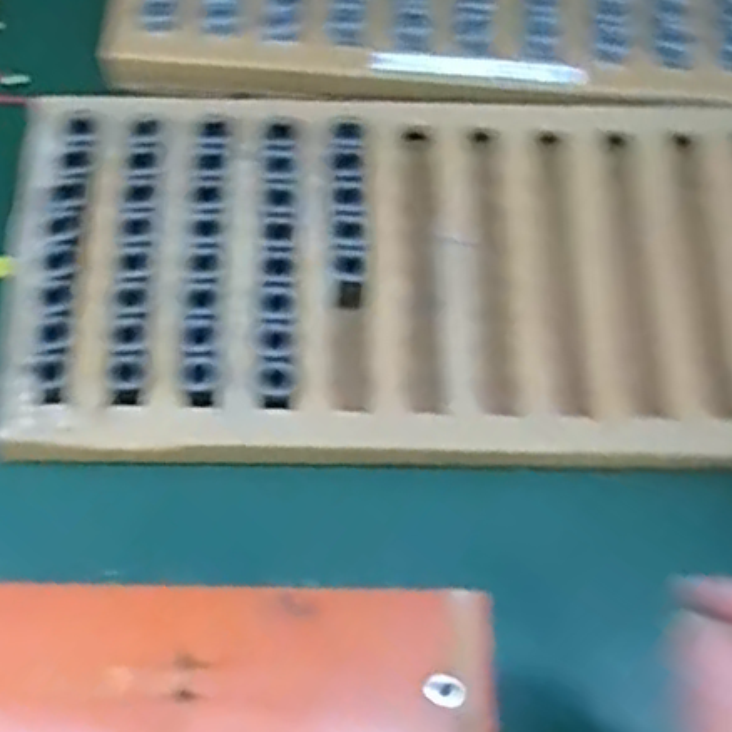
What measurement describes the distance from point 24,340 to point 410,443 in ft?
0.559

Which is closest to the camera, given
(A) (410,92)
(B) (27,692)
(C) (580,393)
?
(B) (27,692)

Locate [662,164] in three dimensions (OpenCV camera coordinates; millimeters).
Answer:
(138, -94, 491)

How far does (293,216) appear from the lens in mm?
450

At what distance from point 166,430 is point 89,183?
12.3cm

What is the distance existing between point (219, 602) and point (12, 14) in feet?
1.097

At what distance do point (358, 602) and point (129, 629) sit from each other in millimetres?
92

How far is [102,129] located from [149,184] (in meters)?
0.038

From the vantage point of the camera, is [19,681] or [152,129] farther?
[152,129]

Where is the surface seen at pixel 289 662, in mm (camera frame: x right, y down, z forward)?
(-30, 118, 395)

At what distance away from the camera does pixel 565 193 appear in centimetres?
48.2

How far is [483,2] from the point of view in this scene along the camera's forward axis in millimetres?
509

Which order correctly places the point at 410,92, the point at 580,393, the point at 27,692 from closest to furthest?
1. the point at 27,692
2. the point at 580,393
3. the point at 410,92

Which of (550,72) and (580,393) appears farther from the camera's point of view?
(550,72)

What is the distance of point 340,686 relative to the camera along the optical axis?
1.298 feet

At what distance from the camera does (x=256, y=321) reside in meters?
0.429

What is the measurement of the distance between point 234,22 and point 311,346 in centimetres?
18.1

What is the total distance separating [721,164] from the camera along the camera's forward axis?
492mm

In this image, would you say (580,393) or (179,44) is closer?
(580,393)

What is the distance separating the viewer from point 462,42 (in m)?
0.499

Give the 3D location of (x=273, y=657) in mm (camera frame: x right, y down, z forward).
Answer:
(-37, 116, 395)

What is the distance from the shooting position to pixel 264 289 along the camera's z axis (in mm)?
434

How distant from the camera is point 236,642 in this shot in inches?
15.49
